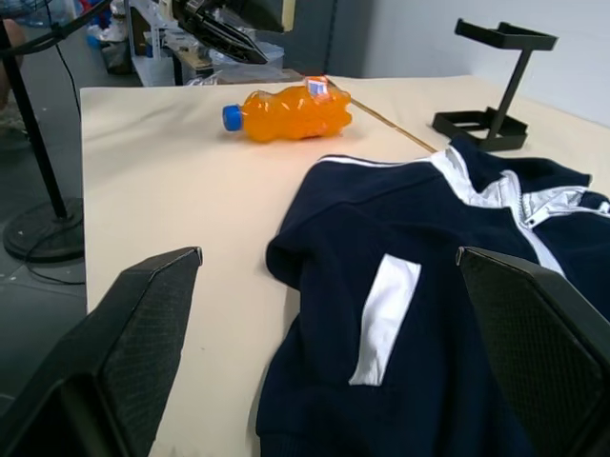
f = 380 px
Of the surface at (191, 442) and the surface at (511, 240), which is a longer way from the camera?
The surface at (511, 240).
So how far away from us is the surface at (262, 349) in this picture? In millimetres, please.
201 millimetres.
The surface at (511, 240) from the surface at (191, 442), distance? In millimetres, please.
250 millimetres.
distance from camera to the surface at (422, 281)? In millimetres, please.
217 millimetres.
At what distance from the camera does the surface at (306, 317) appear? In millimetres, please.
199 millimetres.
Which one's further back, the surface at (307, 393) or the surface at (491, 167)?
The surface at (491, 167).
